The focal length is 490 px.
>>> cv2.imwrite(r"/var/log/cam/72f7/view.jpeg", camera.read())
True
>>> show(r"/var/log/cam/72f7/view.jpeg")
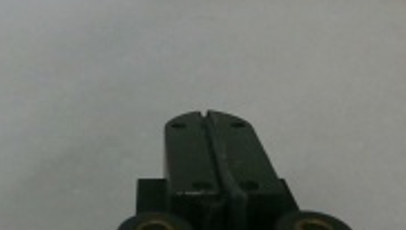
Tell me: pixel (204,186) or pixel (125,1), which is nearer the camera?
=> Pixel (204,186)
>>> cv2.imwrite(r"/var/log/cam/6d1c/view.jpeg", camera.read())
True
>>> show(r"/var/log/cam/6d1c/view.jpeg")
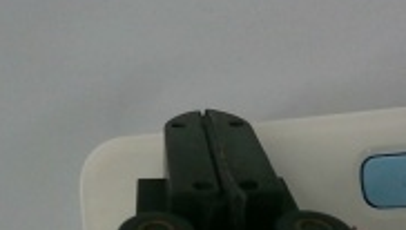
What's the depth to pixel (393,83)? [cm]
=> About 13.8 centimeters
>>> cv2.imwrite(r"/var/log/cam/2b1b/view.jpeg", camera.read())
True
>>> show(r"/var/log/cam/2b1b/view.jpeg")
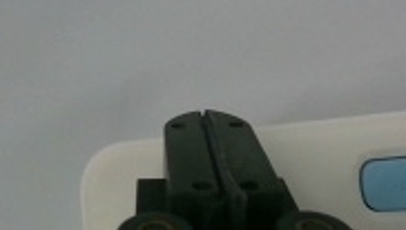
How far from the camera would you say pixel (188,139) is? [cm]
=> About 9.3 centimeters
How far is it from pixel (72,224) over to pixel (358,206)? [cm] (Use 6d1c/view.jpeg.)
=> About 8.5 centimeters
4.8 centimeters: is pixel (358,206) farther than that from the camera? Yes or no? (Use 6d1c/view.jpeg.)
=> Yes
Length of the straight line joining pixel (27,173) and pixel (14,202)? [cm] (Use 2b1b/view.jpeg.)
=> About 1.0 centimeters
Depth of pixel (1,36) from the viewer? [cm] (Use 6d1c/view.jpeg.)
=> About 15.4 centimeters
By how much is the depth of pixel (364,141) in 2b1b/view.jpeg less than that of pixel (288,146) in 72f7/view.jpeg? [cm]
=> 4.2 centimeters
